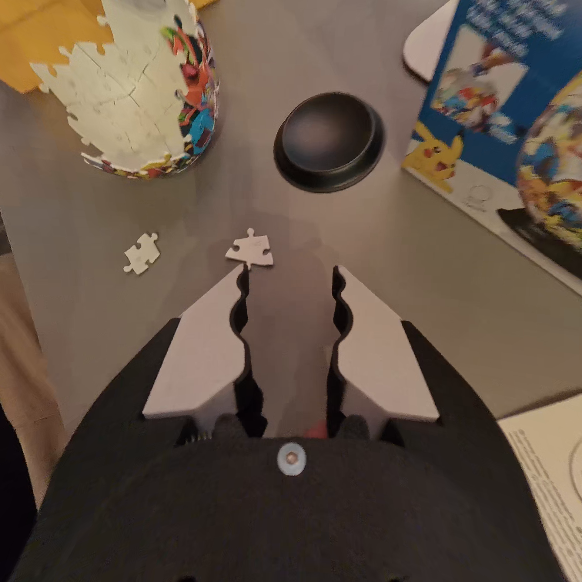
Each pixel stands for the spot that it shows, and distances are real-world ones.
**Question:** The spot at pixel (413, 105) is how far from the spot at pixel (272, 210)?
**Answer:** Approximately 140 mm.

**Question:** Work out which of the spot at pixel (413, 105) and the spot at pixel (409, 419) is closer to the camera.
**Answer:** The spot at pixel (409, 419).

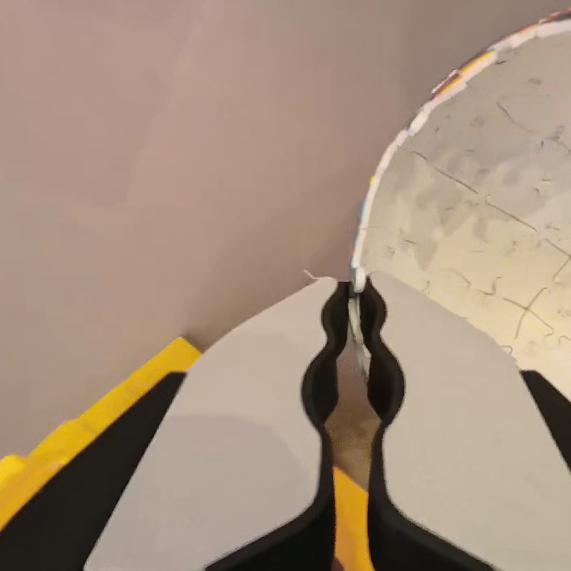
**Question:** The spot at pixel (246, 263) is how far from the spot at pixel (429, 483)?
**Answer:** Approximately 166 mm.

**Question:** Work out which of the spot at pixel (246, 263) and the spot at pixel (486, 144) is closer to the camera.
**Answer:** The spot at pixel (486, 144).

